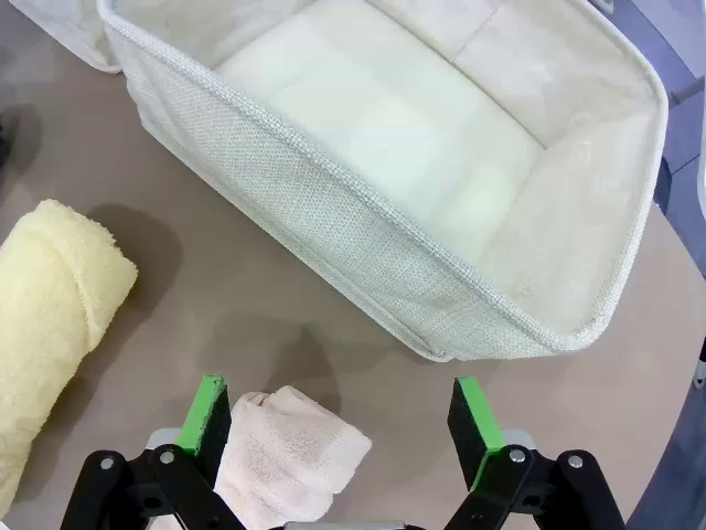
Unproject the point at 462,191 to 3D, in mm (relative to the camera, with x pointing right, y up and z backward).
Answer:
(76, 56, -268)

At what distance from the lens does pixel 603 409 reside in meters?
0.28

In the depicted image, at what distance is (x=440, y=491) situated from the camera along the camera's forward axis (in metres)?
0.25

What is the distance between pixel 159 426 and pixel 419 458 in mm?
169

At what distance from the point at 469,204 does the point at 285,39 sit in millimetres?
180

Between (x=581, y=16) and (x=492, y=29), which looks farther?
(x=492, y=29)

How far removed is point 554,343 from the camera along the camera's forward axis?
13.9 centimetres

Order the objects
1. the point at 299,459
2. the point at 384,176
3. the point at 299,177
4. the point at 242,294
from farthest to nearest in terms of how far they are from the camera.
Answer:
the point at 384,176, the point at 242,294, the point at 299,459, the point at 299,177

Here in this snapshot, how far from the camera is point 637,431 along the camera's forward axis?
28.8 cm

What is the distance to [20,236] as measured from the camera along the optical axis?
14.6cm

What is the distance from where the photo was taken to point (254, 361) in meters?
0.23

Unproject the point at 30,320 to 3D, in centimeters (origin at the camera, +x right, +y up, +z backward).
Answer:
(-15.6, -2.3, -14.7)

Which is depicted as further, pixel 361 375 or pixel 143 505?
pixel 361 375

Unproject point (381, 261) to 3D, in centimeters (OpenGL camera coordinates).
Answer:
(1.1, 0.5, -16.4)

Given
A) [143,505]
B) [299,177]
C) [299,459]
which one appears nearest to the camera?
[143,505]

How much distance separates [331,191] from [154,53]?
0.09 metres

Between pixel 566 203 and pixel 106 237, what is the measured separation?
0.26 m

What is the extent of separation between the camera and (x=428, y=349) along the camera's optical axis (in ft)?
0.81

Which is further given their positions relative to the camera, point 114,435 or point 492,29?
point 492,29

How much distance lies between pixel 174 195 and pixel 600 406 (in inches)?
14.25

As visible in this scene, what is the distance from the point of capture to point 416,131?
0.877 feet

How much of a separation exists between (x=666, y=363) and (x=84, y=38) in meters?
0.58

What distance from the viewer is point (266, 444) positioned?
204mm
